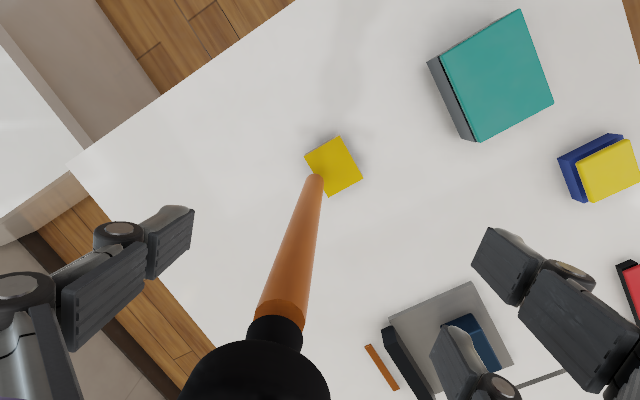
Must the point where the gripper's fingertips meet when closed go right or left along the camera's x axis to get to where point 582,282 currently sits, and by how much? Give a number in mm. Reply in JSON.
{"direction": "right", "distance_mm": 80}

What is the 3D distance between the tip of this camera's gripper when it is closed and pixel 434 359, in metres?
0.072

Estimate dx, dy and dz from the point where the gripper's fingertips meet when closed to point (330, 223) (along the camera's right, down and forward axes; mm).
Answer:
(11, 2, 269)

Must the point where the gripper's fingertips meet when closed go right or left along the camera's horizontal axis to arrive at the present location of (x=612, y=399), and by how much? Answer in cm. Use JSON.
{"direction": "right", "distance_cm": 7.0}

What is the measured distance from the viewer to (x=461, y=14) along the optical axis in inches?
13.07

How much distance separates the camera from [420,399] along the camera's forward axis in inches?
17.57

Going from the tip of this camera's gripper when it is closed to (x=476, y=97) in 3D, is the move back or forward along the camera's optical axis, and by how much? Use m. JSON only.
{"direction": "forward", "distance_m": 0.164}

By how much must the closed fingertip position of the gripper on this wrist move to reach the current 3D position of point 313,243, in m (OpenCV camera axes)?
(-0.007, -0.003, 0.043)

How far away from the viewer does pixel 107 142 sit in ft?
1.292

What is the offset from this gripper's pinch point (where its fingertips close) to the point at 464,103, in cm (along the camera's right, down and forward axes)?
(14.5, -12.8, 16.7)

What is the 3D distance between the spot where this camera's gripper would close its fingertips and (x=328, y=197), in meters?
0.239

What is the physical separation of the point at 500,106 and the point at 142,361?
1.872 m

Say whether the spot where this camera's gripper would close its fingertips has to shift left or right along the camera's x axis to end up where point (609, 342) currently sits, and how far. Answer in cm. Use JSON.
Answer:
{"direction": "right", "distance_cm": 6.9}

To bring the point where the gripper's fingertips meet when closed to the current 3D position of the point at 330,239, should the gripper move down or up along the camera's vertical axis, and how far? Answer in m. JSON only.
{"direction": "down", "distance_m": 0.025}

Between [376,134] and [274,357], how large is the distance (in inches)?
12.91

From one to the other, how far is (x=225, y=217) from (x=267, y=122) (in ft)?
0.467

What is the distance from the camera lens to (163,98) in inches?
14.72

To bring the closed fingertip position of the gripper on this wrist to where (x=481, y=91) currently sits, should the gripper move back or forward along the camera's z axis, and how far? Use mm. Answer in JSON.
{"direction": "forward", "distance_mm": 162}

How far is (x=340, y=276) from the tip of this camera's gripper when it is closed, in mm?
305

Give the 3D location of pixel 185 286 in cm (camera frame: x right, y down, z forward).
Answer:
(-20.1, 12.9, 45.4)
